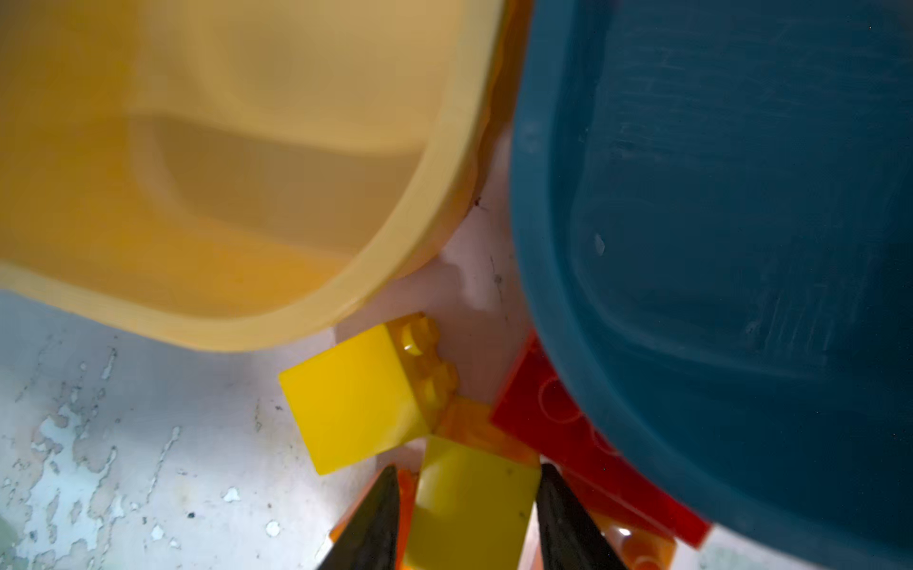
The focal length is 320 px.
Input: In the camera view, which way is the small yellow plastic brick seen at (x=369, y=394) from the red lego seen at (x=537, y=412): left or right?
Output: Left
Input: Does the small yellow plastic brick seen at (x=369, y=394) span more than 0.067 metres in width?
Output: No
